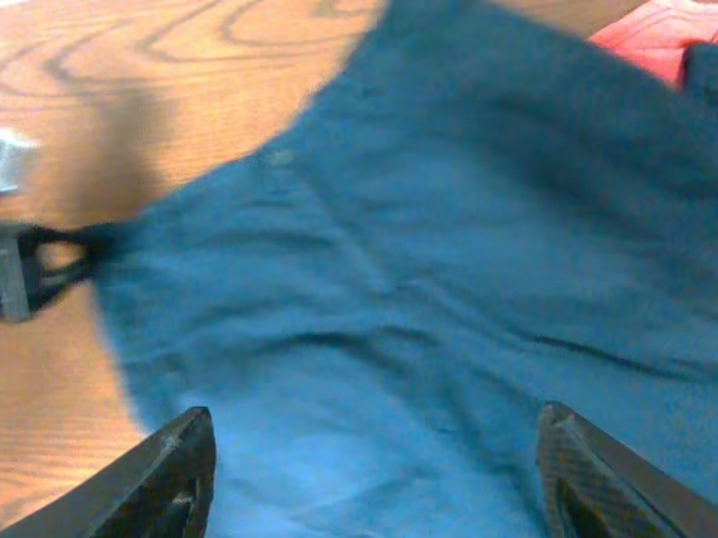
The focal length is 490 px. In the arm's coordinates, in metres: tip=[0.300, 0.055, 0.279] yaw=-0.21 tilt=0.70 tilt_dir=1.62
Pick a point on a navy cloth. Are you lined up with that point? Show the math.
Navy cloth: pixel (521, 232)
Going straight down, the gripper lands at: (452, 404)
Offset right in the image ≈ 0.056 m
Offset up in the image ≈ 0.130 m
Image right, in the arm's axes = (cos(yaw), sin(yaw)) = (cos(-0.21), sin(-0.21)) = (0.978, -0.208)
Image up, in the arm's axes = (-sin(yaw), cos(yaw)) = (0.208, 0.978)
Move = offset right × image right + offset up × image up = 0.056 × (0.978, -0.208) + 0.130 × (0.208, 0.978) = (0.082, 0.115) m
Target = tip + move = (0.300, 0.055) + (0.082, 0.115) = (0.382, 0.170) m
Length of the move = √(0.082² + 0.115²) = 0.141 m
Lined up (within 0.02 m)? 0.141 ≥ 0.02, so no
